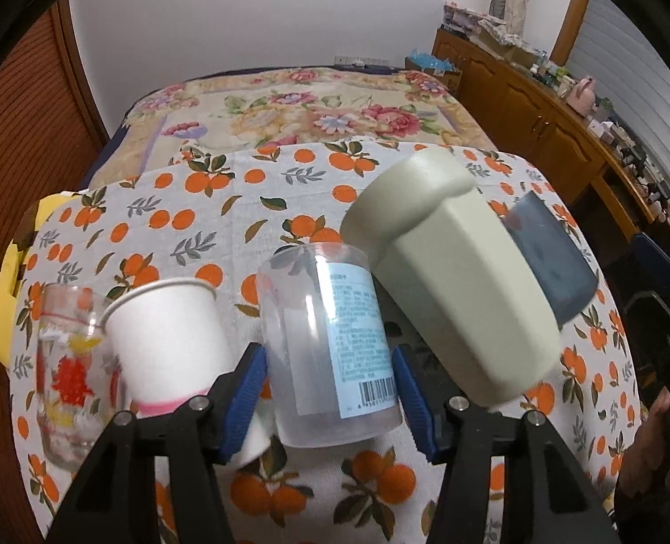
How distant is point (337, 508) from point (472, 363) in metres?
0.112

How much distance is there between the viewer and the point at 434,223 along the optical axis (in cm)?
12.0

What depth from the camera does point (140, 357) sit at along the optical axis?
0.089 metres

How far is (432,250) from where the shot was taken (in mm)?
121

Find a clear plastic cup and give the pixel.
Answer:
(330, 344)

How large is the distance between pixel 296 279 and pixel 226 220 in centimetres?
12.3

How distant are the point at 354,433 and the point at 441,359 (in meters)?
0.076

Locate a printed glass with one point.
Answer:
(71, 375)

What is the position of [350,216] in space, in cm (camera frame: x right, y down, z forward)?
(0.8, -2.9, 14.2)

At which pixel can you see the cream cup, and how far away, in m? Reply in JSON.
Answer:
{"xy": [451, 290], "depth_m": 0.118}

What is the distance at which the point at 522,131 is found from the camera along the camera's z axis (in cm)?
107.6

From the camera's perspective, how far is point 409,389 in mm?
89

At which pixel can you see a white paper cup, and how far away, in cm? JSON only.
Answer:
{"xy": [169, 340], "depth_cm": 9.5}

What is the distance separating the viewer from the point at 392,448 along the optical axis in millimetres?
135

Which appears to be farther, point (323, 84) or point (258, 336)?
point (323, 84)

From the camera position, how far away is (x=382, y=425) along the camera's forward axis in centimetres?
9.0

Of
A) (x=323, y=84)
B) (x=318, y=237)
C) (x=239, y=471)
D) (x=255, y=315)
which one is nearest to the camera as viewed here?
(x=239, y=471)

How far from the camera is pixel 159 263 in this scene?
0.571 ft

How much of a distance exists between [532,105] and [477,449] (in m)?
1.614

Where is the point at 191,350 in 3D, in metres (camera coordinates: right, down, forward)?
(-0.059, 0.032, 0.098)

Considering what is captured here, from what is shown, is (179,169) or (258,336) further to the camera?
(179,169)
